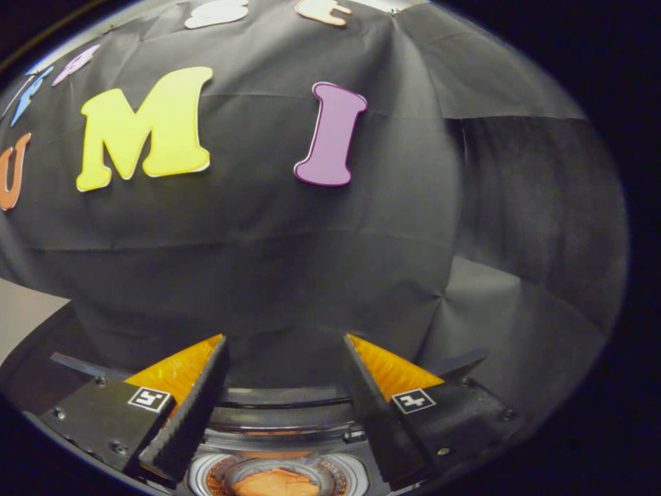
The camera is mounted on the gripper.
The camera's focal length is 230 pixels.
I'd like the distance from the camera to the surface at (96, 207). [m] 0.307 m
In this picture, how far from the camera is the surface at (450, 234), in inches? 22.9 in
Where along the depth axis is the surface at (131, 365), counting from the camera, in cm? 49.9 cm
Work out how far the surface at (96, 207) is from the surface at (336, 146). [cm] 57.8 cm
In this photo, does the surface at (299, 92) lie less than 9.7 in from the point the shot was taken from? no
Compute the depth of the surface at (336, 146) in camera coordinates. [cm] 46.0 cm
